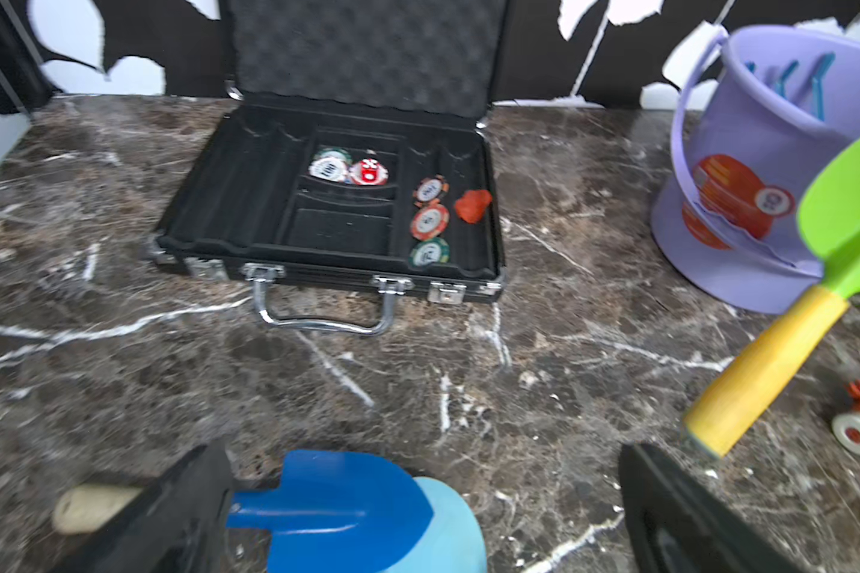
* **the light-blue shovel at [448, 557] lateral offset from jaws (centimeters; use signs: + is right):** 1.6
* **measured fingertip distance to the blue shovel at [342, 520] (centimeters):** 18.5
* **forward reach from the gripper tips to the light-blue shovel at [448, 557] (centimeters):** 6.7
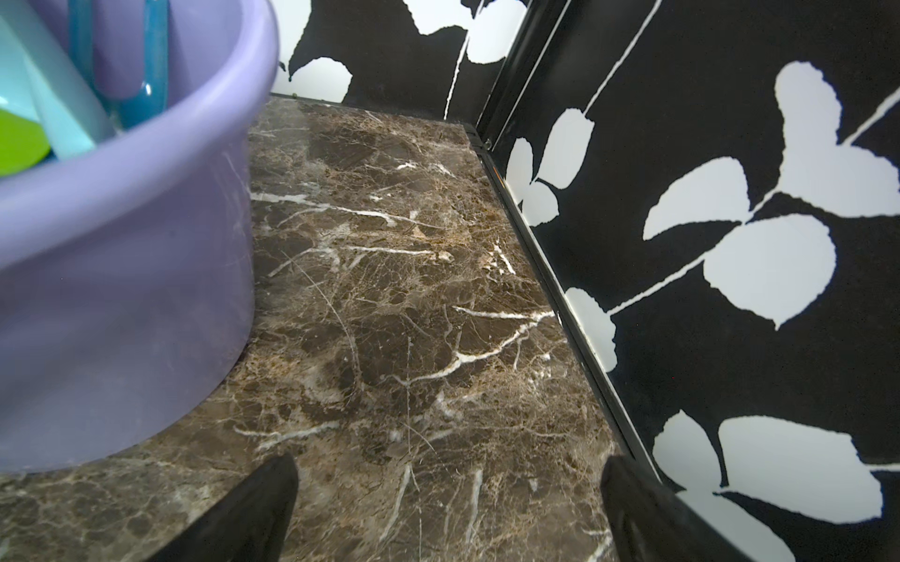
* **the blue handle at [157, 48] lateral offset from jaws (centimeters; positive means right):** -13.3
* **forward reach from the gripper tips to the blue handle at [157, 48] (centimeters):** 11.0
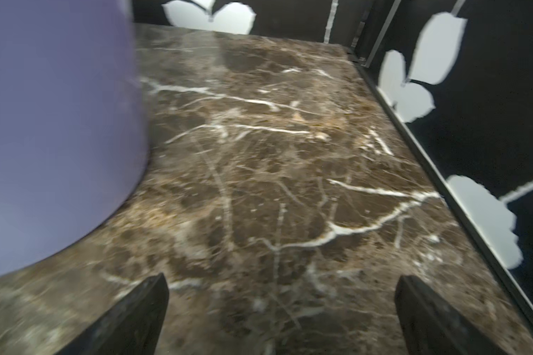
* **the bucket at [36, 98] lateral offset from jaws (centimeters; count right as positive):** -9.6
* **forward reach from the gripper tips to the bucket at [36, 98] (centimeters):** 2.7
